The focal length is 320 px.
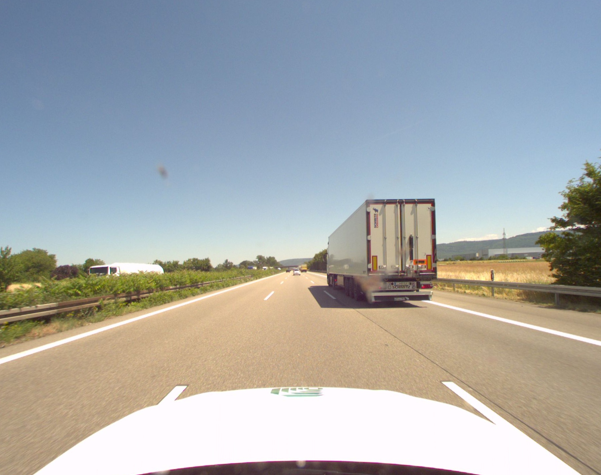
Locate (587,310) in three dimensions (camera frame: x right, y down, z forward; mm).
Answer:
(9195, 2332, 10413)

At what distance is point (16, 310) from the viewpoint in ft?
23.9

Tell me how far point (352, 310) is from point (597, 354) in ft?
22.0

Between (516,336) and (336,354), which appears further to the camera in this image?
(516,336)

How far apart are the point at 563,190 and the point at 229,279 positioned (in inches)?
1001

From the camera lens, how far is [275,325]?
844cm

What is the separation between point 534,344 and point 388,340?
2671 mm

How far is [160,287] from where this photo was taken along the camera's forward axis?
50.9ft

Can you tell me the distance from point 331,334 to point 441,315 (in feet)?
15.0

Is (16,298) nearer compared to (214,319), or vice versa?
(16,298)

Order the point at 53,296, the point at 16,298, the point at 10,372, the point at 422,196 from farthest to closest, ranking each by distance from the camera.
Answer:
1. the point at 422,196
2. the point at 53,296
3. the point at 16,298
4. the point at 10,372

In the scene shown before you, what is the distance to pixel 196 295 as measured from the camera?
19.1 metres

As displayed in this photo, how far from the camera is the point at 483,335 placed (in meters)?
6.91

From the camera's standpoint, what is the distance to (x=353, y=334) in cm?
719

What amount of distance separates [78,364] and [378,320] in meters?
7.13

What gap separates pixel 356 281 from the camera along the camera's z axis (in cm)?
1486

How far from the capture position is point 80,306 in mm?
9604

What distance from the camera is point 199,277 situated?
21.2 meters

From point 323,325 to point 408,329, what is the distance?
2.14 metres

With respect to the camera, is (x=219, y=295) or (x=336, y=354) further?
(x=219, y=295)

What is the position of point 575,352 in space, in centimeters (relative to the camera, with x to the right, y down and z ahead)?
(472, 196, 551)

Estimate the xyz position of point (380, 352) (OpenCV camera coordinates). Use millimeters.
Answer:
(1420, 2031, 5607)

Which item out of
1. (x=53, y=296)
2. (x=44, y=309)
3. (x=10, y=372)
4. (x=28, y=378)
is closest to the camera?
(x=28, y=378)
